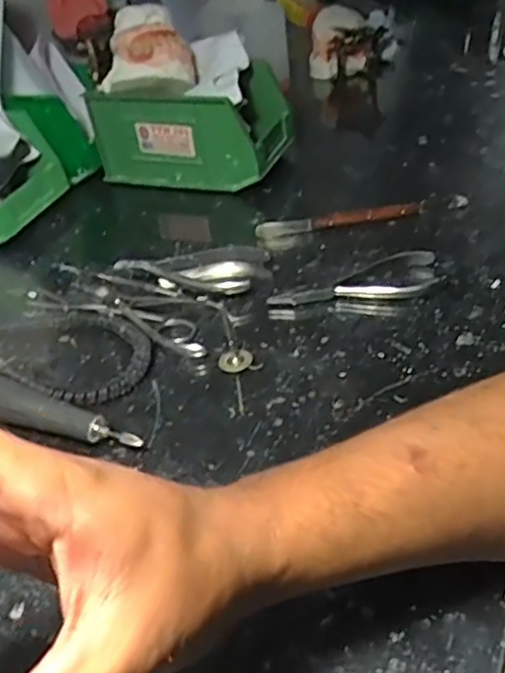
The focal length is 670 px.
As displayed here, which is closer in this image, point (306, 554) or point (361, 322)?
point (306, 554)

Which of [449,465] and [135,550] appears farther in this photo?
[449,465]

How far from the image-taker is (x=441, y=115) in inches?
29.51

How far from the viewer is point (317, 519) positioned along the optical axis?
0.237m

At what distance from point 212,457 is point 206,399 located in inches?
1.94

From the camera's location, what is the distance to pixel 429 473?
251mm

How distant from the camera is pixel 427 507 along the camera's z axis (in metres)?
0.246

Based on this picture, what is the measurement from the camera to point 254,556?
225mm

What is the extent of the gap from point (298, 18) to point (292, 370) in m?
0.827

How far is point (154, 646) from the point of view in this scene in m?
0.186

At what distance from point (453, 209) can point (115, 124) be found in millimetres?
325

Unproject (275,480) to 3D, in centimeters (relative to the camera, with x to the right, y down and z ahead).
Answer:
(0.9, 5.5, 25.2)

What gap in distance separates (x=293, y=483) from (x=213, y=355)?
0.697 ft

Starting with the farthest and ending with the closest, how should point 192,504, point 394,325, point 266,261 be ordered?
1. point 266,261
2. point 394,325
3. point 192,504

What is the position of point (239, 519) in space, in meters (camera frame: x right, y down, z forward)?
(-0.004, 0.064, 0.230)

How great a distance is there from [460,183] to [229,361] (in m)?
0.296

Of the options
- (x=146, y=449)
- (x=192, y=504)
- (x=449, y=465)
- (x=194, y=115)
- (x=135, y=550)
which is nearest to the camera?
(x=135, y=550)

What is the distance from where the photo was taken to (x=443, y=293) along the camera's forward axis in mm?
468

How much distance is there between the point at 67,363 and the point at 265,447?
163mm

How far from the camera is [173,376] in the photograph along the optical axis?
1.441ft

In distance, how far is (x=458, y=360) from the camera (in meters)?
0.415

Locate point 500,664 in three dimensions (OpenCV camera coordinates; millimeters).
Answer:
(103, 136, 267)
